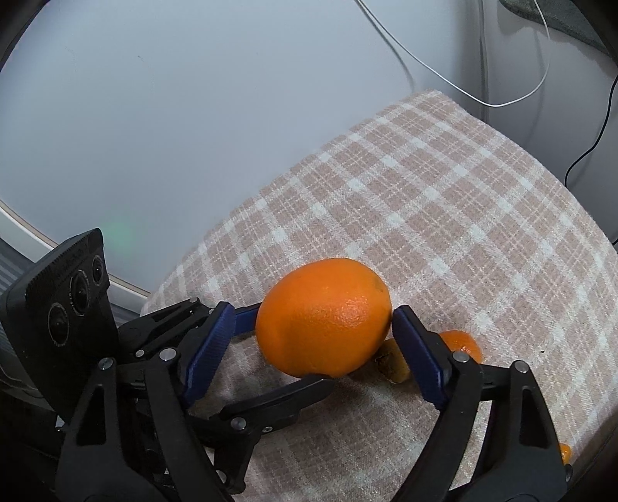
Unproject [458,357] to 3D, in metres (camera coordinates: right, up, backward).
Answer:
(0.052, -0.040, -0.065)

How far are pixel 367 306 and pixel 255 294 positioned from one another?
109 millimetres

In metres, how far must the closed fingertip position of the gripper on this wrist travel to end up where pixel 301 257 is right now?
0.063

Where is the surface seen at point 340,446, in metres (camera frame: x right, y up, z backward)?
(0.018, -0.127, -0.108)

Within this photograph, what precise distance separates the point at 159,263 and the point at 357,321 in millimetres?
251

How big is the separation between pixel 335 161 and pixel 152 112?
17.4cm

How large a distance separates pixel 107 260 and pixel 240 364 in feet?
0.666

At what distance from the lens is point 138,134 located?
0.471ft

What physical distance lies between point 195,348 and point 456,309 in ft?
0.469

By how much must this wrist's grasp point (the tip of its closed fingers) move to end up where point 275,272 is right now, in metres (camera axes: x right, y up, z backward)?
(-0.029, 0.014, -0.057)

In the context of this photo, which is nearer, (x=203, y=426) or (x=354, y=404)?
(x=203, y=426)

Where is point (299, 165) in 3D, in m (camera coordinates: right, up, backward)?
(-0.012, 0.081, -0.238)

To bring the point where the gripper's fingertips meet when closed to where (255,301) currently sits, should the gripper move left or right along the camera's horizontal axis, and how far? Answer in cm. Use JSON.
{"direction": "left", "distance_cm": 4.6}

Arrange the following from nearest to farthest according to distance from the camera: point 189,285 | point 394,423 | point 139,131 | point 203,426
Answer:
point 203,426 < point 394,423 < point 139,131 < point 189,285

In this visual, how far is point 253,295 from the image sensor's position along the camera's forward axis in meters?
0.186

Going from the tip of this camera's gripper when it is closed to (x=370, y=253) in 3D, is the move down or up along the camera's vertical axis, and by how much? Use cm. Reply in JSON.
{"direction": "up", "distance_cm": 3.0}

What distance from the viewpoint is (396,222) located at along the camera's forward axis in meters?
0.169

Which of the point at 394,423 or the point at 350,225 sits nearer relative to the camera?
the point at 394,423

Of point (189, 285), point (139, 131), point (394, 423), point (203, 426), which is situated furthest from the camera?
point (189, 285)

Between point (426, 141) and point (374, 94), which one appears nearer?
point (426, 141)

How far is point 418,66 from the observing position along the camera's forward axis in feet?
0.685

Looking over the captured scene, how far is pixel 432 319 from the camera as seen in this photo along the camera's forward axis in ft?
0.423

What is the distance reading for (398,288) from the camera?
0.483 feet

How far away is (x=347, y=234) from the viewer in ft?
0.591

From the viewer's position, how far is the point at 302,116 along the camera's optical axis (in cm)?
20.8

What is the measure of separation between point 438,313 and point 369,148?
160mm

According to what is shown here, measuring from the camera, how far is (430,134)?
0.192m
